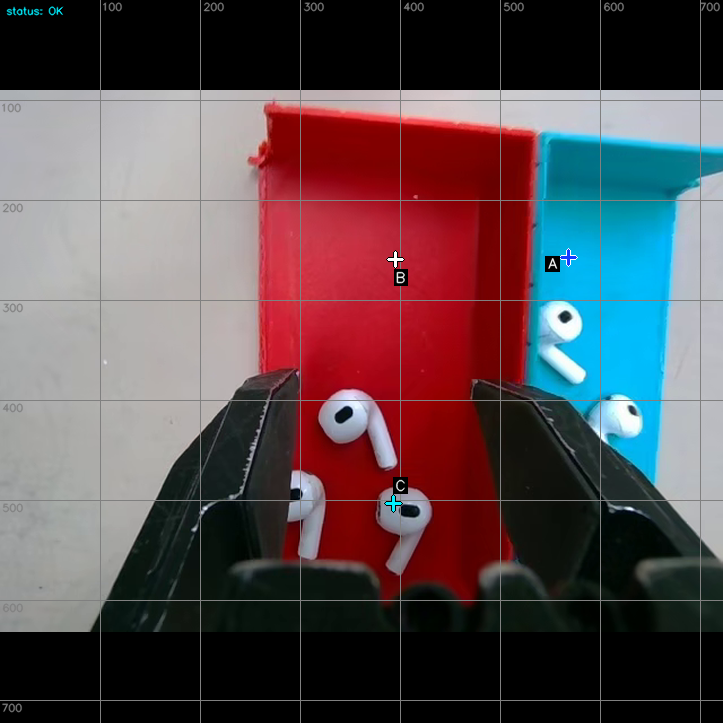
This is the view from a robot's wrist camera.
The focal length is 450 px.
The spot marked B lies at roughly 15 cm from the camera.
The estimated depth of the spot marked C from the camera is 15 cm.
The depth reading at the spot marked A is 15 cm.
